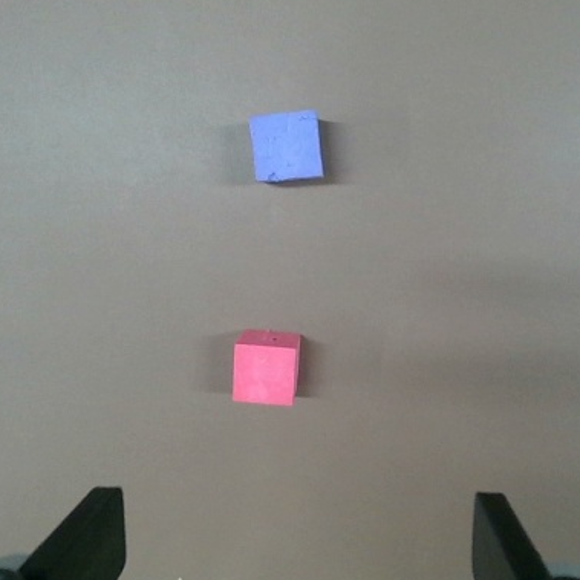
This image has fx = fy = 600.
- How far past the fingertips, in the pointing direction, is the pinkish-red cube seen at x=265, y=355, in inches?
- 16.2 in
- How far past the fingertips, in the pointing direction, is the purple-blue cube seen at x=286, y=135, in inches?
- 15.5 in
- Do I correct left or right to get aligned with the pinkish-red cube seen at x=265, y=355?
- left
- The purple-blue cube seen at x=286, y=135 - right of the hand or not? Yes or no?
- no
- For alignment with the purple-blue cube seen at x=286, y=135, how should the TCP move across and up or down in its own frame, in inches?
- 1.4 in to the left, 7.1 in up
